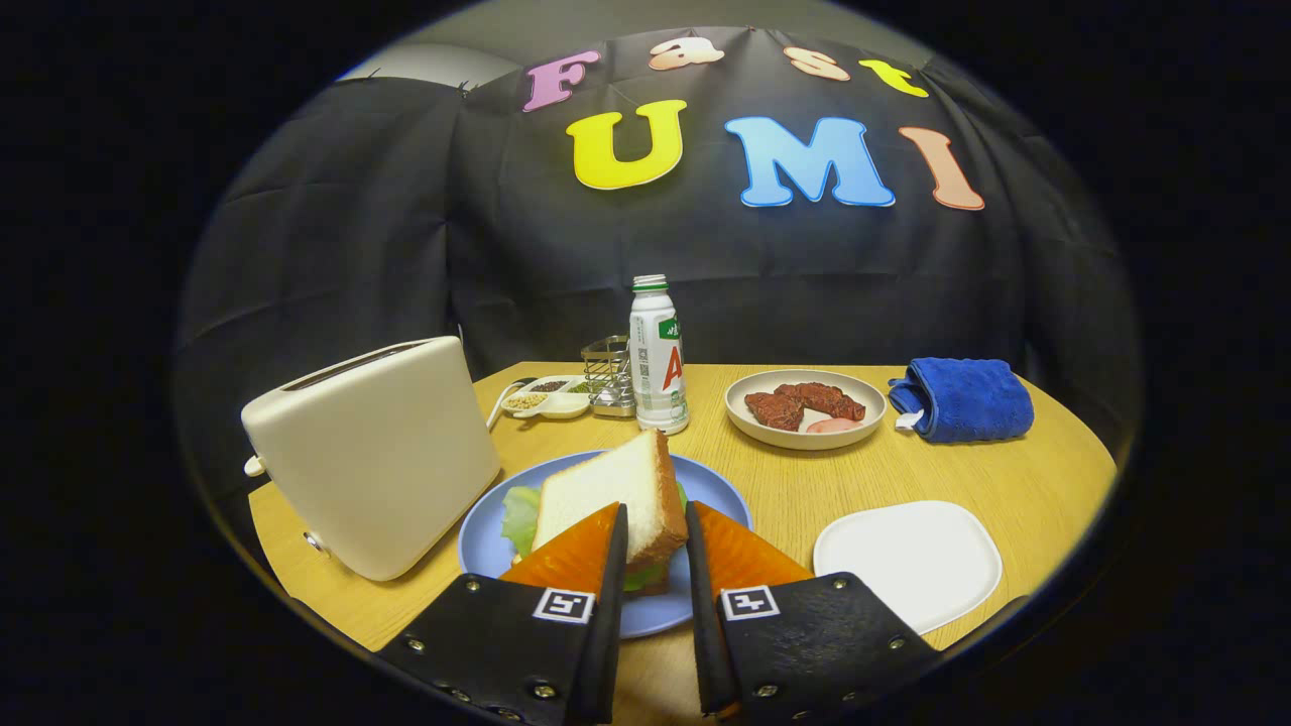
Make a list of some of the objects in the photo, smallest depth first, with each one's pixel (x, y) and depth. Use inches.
- blue plate: [482, 548]; 6.3 in
- beige bowl: [875, 402]; 13.2 in
- white bottle: [655, 345]; 13.6 in
- metal wire rack: [606, 361]; 17.2 in
- white divided dish: [561, 403]; 18.0 in
- colorful foam letter: [759, 169]; 21.0 in
- colorful foam letter: [596, 165]; 24.2 in

